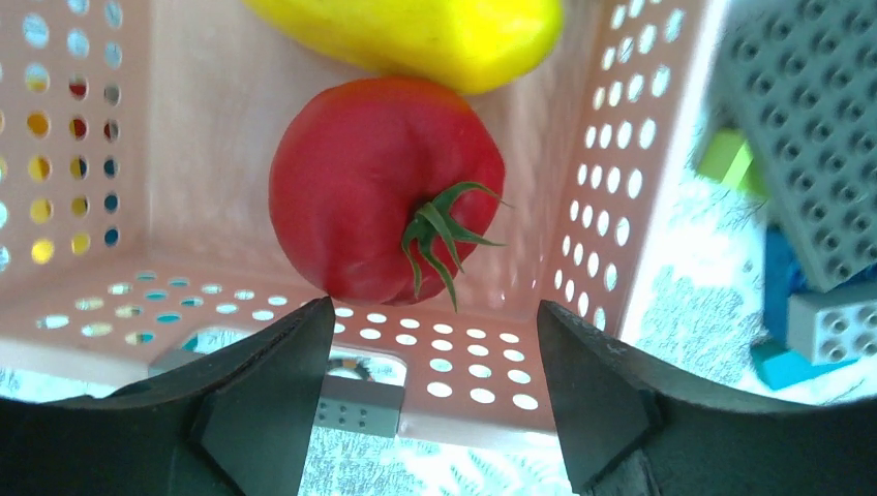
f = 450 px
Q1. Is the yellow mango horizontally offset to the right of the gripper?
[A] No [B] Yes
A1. B

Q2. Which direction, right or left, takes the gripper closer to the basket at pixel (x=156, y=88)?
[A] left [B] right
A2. A

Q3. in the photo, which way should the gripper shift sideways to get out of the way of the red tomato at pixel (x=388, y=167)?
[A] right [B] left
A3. A

